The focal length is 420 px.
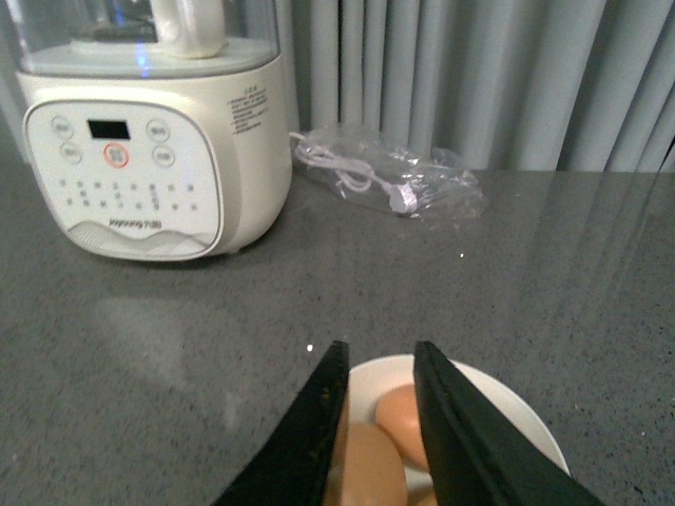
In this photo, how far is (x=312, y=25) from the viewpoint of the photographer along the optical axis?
52.4 cm

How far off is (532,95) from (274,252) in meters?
0.432

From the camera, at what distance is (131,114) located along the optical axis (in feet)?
0.958

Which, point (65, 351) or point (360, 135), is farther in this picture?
point (360, 135)

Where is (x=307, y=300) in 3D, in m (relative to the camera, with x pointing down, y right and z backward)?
(0.035, -0.026, -0.347)

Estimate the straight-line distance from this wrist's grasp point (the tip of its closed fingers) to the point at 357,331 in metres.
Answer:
0.218

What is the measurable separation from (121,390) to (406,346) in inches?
7.60

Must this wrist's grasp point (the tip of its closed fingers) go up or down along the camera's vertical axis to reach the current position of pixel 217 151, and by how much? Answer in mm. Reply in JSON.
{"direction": "up", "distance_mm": 102}

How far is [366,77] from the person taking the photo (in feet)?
1.816

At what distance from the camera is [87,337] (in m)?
0.310

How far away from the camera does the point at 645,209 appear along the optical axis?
49.8 cm

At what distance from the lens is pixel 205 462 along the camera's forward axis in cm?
22.7

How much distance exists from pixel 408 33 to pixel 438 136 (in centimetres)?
15.1

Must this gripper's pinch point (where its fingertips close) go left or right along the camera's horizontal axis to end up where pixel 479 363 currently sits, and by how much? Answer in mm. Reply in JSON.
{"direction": "right", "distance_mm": 89}

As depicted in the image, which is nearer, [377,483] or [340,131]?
[377,483]

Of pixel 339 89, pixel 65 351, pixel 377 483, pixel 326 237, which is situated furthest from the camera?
pixel 339 89

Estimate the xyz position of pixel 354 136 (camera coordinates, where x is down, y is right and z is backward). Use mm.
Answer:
(-161, 21, -554)

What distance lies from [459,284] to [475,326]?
56 millimetres

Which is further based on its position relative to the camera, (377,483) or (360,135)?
(360,135)

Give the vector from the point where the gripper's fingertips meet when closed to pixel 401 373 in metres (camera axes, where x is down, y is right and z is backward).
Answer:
(0.039, 0.026, -0.124)

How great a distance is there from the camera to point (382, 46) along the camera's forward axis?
52.9 centimetres

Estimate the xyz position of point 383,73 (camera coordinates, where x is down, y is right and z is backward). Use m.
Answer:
(-0.246, 0.059, -0.555)

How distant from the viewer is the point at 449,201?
0.467m

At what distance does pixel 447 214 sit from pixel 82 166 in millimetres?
355

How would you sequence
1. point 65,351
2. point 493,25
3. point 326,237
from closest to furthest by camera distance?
point 65,351, point 326,237, point 493,25

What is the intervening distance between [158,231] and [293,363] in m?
0.160

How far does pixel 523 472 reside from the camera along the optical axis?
61 millimetres
